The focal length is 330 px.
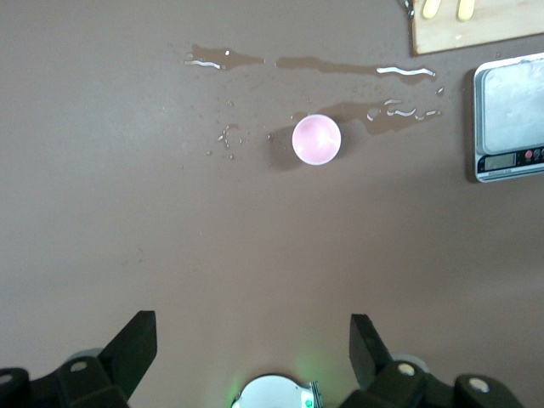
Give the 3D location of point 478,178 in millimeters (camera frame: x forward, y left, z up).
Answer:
(596, -373, 52)

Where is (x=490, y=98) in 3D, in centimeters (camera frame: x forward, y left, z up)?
(54.4, -36.0, 18.2)

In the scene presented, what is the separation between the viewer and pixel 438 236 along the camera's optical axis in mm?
649

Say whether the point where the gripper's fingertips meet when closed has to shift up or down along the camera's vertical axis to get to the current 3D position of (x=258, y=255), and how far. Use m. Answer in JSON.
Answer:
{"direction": "down", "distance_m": 0.033}

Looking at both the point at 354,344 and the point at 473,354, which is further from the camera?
the point at 473,354

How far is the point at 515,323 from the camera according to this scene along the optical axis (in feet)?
2.297

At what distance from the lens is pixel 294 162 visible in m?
0.611

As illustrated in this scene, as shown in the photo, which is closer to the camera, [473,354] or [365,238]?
[365,238]

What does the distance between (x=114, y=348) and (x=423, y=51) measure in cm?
61.4

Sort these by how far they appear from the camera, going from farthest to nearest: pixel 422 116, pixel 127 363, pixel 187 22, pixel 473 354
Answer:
pixel 473 354 → pixel 422 116 → pixel 187 22 → pixel 127 363

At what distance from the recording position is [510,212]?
636 millimetres

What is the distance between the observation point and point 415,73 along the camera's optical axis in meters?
0.570

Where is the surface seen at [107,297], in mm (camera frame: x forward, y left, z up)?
(683, 349, -187)

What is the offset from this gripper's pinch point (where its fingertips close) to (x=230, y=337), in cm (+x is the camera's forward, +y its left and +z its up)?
(54.4, 8.4, -21.7)

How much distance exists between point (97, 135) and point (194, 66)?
0.218 m

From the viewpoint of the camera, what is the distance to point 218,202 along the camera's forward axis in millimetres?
631

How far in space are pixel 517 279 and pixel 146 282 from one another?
0.763 metres

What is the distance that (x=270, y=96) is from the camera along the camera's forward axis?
581mm

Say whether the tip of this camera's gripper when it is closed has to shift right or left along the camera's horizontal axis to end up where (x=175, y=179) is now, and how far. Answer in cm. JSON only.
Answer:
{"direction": "left", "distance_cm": 17.6}

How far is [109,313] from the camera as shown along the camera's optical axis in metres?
0.693

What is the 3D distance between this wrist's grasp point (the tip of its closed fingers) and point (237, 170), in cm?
47.3

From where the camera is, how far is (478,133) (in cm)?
56.7

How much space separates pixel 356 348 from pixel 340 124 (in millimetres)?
507

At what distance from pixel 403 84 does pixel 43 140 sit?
2.152 feet

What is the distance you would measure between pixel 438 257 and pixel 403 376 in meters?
0.632

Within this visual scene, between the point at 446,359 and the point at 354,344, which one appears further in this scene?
the point at 446,359

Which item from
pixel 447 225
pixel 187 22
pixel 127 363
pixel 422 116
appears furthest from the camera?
pixel 447 225
